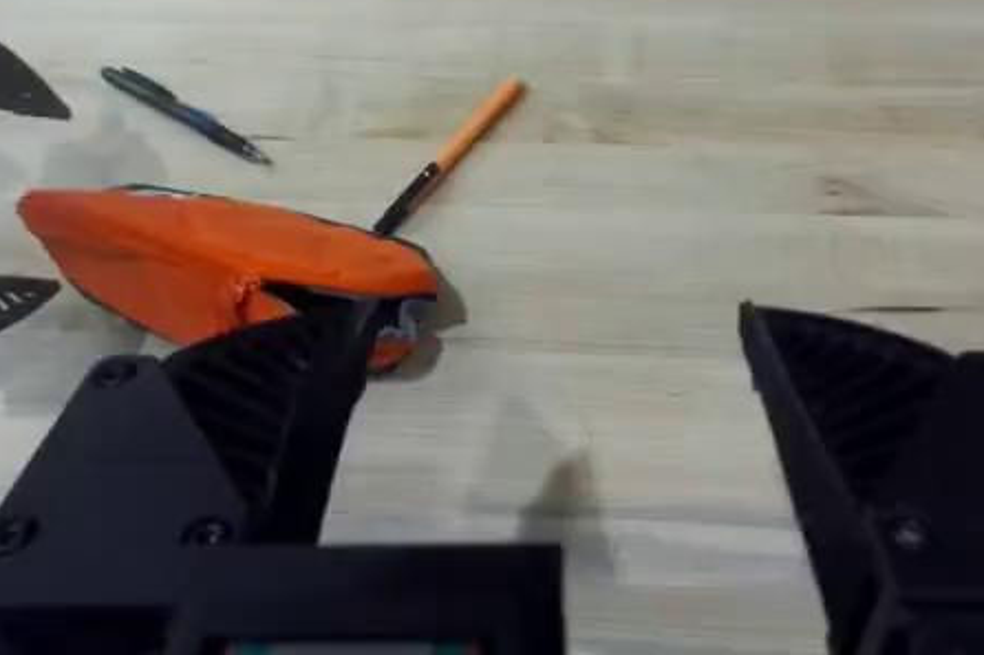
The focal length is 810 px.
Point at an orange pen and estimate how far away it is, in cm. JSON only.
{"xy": [506, 95], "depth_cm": 52.1}
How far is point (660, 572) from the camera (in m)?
0.413
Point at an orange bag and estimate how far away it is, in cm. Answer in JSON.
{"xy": [197, 261], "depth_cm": 40.1}
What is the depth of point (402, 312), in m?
0.428
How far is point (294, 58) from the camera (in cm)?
55.4
